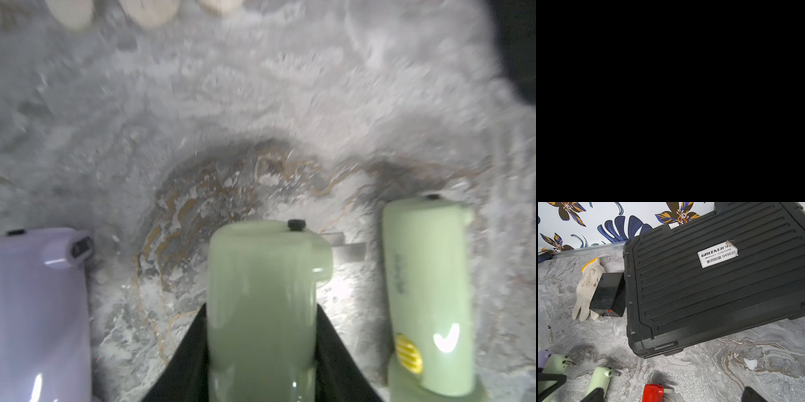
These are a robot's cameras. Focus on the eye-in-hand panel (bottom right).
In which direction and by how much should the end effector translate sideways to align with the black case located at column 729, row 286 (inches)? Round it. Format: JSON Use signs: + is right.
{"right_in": 4}
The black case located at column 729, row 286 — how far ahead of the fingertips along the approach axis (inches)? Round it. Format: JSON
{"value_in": 7}
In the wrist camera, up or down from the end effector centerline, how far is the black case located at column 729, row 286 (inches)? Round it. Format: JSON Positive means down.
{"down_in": -1}
